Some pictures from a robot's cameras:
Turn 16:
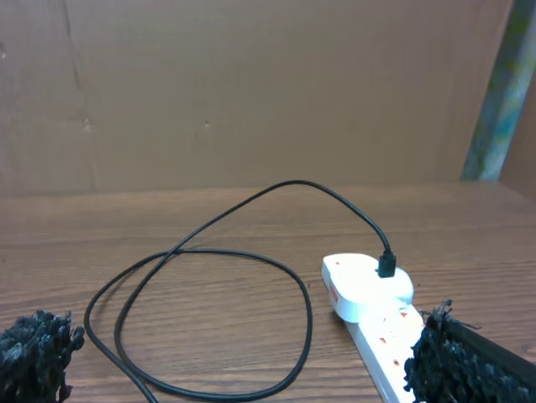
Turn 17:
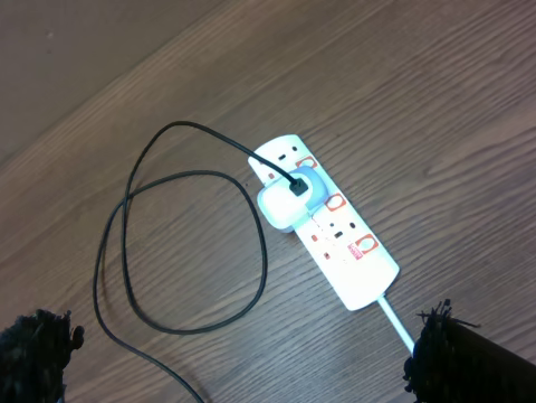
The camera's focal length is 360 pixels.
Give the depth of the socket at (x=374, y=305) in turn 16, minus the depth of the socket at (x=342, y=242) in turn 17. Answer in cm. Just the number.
-6.0
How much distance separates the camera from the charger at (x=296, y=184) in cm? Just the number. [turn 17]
36.2
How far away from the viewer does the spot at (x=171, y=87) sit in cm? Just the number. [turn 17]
51.5
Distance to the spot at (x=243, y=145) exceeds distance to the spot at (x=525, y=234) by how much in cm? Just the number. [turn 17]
10.2
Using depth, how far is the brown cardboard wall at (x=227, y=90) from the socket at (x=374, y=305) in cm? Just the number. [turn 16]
40.0
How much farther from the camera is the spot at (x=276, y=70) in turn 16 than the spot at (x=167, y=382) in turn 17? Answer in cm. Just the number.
16.4
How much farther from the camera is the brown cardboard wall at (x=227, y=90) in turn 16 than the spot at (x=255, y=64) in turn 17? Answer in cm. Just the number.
8.2
